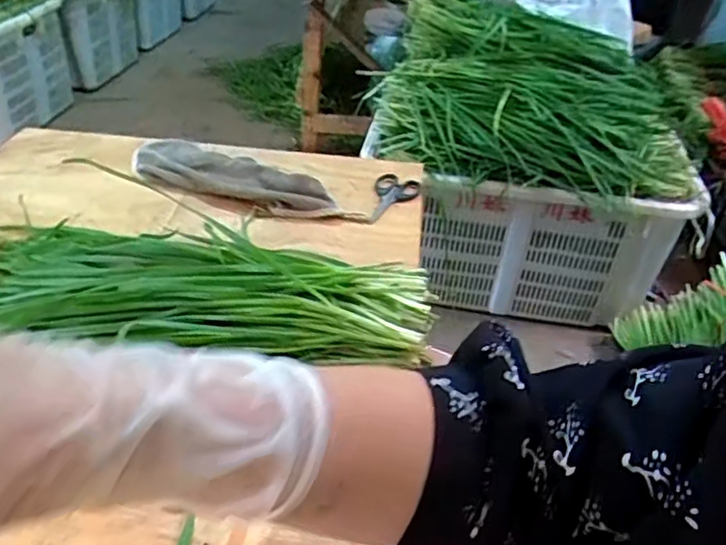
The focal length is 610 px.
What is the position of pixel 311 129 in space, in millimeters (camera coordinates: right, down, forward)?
(-177, -493, 2103)

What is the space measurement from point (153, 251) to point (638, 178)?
39.65 inches

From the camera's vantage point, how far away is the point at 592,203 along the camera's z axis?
4.033ft

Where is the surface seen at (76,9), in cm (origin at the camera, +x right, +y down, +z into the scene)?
(-97.9, -89.6, 207.6)

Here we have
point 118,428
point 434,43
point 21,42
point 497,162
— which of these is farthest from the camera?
point 21,42

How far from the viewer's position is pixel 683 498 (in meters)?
0.19

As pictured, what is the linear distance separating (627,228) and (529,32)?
53.5 cm

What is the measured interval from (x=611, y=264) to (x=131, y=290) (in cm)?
113.1

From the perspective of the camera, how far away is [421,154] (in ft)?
4.18

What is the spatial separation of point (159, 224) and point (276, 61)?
1.90 metres

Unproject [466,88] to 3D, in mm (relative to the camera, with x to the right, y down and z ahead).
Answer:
(217, -384, 1268)

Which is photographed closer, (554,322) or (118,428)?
(118,428)

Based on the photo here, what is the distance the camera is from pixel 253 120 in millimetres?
2303

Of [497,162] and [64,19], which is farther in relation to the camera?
[64,19]

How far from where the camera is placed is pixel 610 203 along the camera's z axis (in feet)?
4.05

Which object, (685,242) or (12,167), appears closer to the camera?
(12,167)

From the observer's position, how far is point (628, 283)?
55.17 inches

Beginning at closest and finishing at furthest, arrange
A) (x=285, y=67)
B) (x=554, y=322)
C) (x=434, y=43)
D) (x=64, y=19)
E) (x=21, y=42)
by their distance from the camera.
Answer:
(x=434, y=43), (x=554, y=322), (x=21, y=42), (x=64, y=19), (x=285, y=67)

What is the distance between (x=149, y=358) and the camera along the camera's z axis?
0.593ft

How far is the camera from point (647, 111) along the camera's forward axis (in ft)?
4.36

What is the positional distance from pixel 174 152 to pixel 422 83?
61.5 centimetres

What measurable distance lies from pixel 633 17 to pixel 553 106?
110.5cm

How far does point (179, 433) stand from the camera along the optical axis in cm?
17.4
